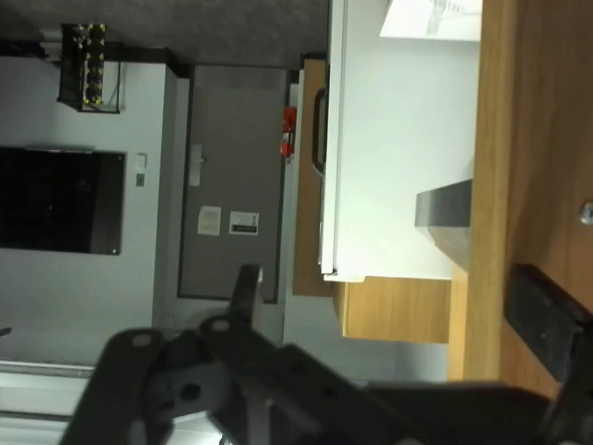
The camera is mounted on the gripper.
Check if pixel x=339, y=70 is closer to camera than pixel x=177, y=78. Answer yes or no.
yes
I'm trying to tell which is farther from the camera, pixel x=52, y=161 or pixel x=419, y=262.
pixel x=52, y=161
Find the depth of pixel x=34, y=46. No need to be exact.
about 4.3 m
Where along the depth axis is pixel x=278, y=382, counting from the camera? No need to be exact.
about 0.1 m
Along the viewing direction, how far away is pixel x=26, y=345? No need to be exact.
about 4.1 m
